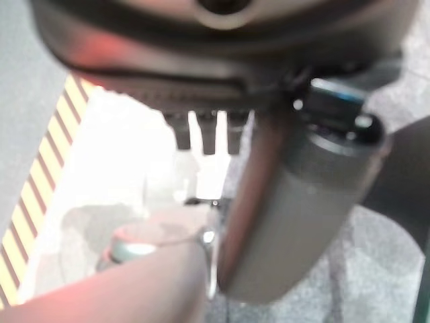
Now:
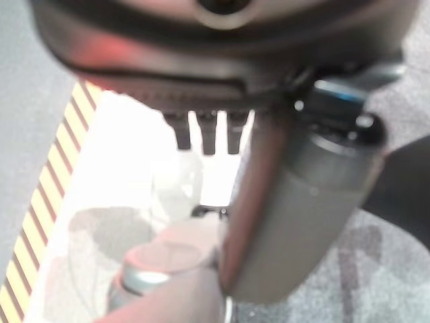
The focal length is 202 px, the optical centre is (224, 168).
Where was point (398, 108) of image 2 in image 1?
[382, 106]
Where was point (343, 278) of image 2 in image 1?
[331, 268]
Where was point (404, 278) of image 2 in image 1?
[390, 269]
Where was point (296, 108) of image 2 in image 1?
on the gripper
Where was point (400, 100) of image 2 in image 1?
[384, 99]
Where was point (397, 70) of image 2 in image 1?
on the gripper
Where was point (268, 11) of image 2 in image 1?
on the gripper
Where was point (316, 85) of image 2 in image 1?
on the gripper
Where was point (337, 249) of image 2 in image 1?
hidden
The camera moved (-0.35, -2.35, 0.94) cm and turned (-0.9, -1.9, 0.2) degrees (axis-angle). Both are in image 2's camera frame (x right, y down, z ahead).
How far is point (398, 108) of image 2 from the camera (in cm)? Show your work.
Match in image 1: (382, 106)
Lens distortion: small
Without the rotation = (382, 106) rotated by (0.9, 1.9, -0.2) degrees = (394, 100)
Parallax in y = 100 - 108 = -8 px, too small to triangulate
Depth ~ 53.6 cm
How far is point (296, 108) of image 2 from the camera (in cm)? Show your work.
Match in image 1: it moves with the camera, so can't triangulate
Depth ~ 5.2 cm
